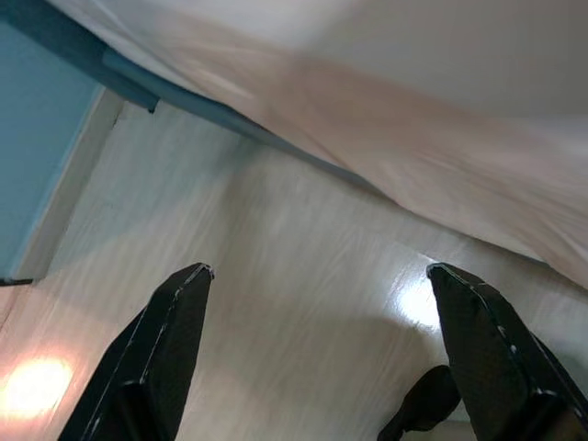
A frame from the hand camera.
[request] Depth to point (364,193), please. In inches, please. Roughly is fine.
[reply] It's about 26 in away.
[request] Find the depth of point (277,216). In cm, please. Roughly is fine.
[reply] About 68 cm.
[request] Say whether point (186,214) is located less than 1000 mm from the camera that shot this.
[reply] Yes.
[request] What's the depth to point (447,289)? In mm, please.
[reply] Approximately 101 mm.
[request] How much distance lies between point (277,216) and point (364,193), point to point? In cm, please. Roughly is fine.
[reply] I'd say 16 cm.
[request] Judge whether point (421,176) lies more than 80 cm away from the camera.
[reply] No.
